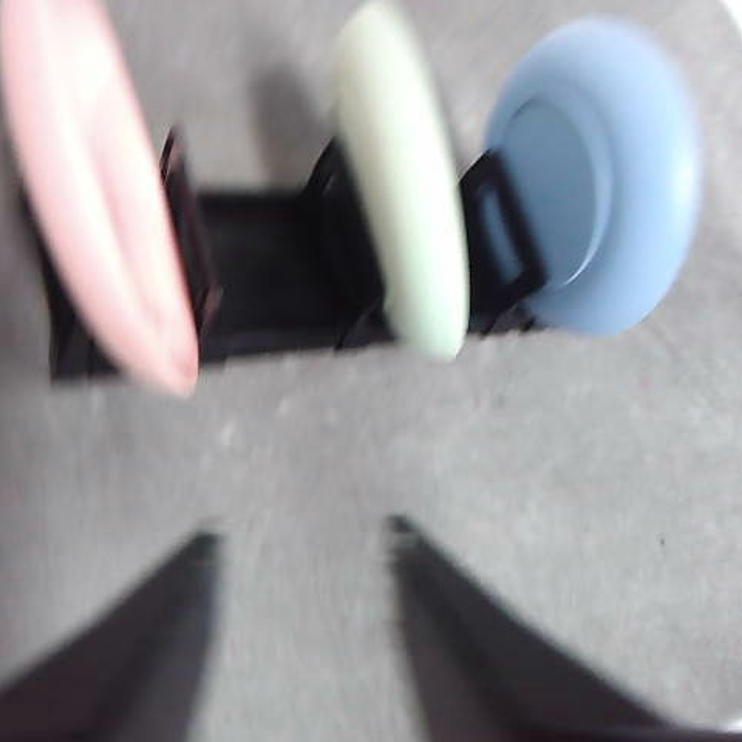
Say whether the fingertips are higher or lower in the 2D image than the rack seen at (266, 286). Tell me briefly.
The fingertips are lower in the 2D image.
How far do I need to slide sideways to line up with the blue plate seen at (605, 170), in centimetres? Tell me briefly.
About 16.7 cm to the right, I think.
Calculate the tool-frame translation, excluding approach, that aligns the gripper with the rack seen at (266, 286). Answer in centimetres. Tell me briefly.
Shift 2.8 cm to the left and 3.8 cm down.
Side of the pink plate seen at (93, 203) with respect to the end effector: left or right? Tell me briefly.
For the pink plate seen at (93, 203), it's left.
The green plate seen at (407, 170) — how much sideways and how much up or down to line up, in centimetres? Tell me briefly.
Go 4.5 cm to the right and 4.5 cm up.
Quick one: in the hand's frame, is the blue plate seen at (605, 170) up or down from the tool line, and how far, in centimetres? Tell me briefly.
Go 3.8 cm up.
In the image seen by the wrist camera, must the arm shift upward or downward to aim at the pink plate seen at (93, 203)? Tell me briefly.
Shift up.
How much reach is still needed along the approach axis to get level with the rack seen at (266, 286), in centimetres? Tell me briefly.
About 34.8 cm along the axis.
